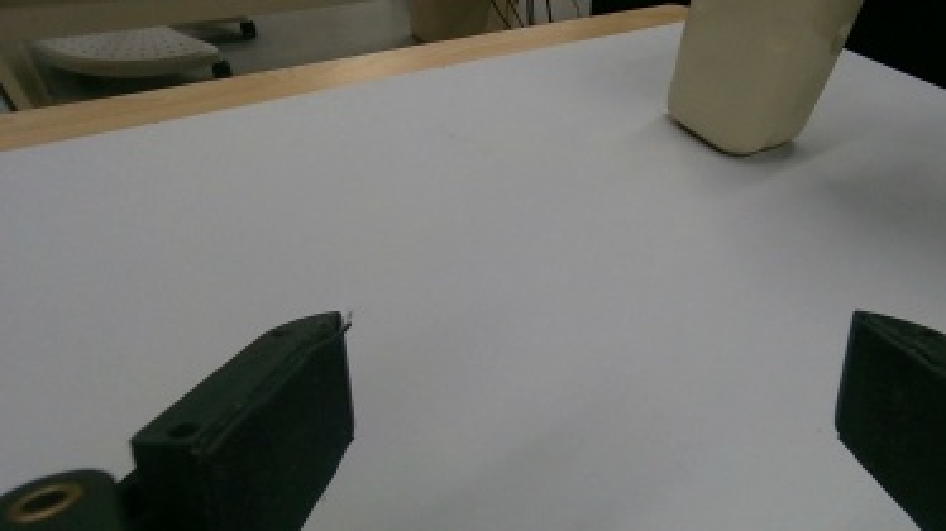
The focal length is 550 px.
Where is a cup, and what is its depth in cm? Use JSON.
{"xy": [755, 69], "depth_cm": 32.2}
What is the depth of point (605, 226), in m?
0.302
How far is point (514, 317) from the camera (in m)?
0.247
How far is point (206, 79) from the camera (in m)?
1.614
